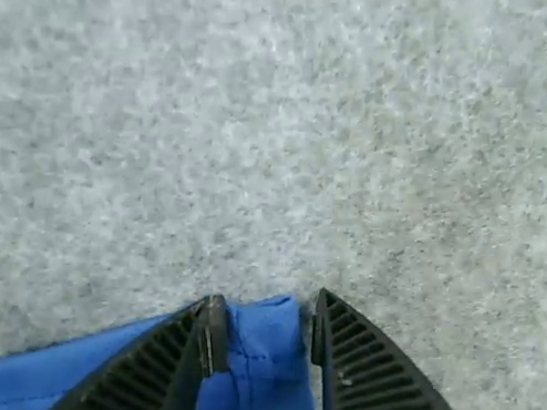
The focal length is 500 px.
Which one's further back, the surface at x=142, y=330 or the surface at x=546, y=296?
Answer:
the surface at x=546, y=296
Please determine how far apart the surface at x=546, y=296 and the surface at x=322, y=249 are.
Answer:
6.6cm
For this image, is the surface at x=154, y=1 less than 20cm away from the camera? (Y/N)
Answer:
Y
